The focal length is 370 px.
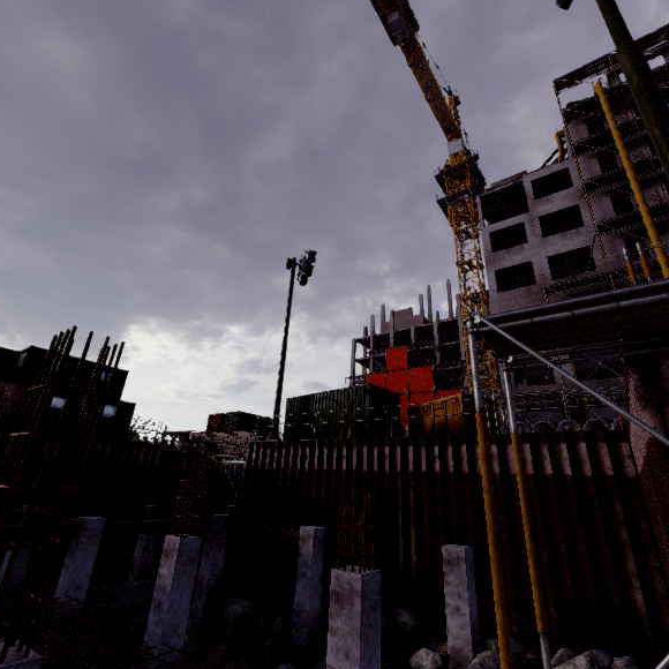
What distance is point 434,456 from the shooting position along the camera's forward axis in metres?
13.5

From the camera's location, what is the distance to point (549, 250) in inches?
1147

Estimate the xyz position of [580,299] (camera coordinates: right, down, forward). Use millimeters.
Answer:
(2331, -337, 3467)

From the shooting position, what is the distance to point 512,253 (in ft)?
101

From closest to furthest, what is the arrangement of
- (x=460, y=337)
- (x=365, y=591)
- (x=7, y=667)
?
(x=7, y=667)
(x=365, y=591)
(x=460, y=337)

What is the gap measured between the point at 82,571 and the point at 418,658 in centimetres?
986

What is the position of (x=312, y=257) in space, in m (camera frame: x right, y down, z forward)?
(-1.41, -4.85, 23.06)

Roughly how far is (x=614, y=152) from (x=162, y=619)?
39.1 m

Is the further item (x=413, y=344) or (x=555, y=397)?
(x=413, y=344)

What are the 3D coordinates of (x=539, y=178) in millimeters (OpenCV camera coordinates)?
(17967, -13736, 31789)

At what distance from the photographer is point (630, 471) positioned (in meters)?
10.1

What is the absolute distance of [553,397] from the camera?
2479 cm

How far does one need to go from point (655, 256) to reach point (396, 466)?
24.4 m

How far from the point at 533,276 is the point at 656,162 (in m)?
11.2

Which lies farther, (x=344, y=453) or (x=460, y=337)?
(x=460, y=337)

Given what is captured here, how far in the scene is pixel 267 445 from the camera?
1851 centimetres

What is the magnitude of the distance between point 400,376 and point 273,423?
4108cm

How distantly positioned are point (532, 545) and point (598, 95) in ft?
126

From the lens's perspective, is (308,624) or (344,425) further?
(344,425)

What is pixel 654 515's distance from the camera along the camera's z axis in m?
7.34

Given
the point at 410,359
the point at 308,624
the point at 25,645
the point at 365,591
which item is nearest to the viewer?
the point at 25,645

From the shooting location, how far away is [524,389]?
26.9 m

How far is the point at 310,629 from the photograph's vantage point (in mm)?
11637
